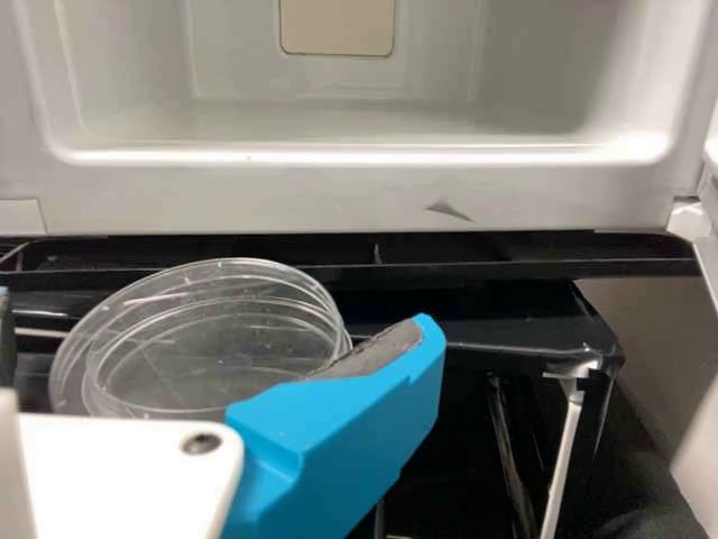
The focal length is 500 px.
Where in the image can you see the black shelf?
[504,320]

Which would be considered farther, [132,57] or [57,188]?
[132,57]

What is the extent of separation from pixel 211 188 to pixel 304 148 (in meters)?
0.04

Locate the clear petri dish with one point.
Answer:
(201, 337)

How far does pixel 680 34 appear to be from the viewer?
22.0 centimetres

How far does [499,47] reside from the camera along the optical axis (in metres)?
0.43

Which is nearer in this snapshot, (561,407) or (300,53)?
(561,407)

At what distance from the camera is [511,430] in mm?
387

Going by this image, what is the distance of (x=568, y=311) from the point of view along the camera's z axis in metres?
0.25

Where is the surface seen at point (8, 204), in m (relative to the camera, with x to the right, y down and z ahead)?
(-0.145, -0.026, 0.211)

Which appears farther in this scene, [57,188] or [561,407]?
[561,407]

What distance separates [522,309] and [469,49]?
30.6 centimetres

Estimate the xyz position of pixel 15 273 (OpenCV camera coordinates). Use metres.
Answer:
(-0.144, 0.002, 0.214)

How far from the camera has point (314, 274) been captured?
0.22m

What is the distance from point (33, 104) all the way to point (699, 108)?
280 mm

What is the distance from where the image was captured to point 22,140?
0.661 feet

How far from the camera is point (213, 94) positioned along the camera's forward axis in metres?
0.46

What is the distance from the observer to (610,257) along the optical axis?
9.44 inches

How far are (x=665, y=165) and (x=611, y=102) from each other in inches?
2.15
